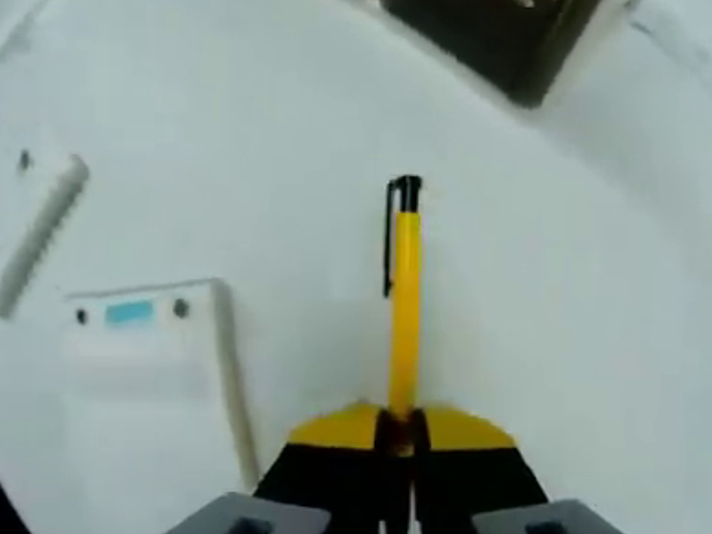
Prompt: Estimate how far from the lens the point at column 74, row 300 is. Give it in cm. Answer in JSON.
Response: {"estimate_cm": 15.3}

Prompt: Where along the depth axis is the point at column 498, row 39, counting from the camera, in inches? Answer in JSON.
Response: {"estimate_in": 5.7}

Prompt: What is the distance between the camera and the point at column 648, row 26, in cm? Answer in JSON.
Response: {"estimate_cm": 19.0}

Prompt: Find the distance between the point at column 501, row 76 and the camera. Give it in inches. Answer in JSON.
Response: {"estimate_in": 6.4}

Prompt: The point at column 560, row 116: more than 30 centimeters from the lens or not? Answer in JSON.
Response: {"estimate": false}

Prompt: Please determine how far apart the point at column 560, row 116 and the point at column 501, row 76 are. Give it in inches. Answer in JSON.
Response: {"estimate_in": 1.7}

